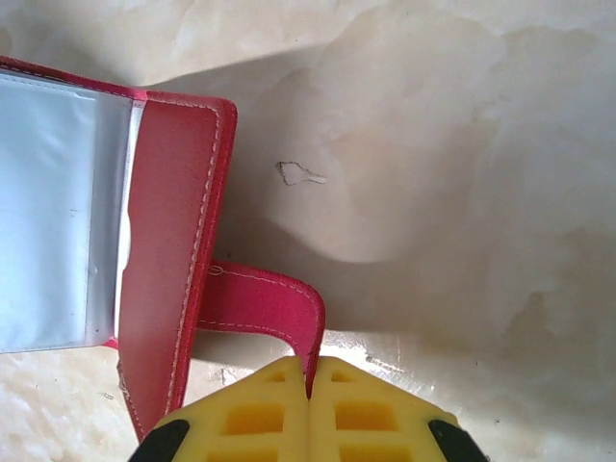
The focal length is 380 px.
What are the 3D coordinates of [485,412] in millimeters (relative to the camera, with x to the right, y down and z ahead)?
(49, 49, 103)

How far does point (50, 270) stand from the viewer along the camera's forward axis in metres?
0.132

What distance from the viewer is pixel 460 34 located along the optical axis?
0.308ft

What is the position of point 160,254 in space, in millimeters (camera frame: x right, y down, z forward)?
(-45, 6, 115)

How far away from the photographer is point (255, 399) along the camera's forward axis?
71 mm

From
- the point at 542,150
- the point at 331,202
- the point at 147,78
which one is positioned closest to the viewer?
the point at 542,150

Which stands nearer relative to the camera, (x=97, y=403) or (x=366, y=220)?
(x=366, y=220)

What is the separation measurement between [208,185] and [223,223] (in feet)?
0.116

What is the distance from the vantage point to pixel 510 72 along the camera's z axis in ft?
0.298

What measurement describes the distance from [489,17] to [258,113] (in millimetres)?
68

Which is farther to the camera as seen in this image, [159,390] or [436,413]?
[159,390]

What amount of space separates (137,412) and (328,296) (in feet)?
0.249

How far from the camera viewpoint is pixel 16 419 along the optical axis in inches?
7.78

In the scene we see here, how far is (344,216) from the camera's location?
112mm

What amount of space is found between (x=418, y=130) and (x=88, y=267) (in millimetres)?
122

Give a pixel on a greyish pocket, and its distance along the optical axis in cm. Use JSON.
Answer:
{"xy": [53, 212], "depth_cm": 12.7}

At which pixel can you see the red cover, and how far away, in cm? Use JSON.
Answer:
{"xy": [177, 241], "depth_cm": 10.7}

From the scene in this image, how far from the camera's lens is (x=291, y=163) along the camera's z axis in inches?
4.60

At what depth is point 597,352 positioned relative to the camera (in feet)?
0.298
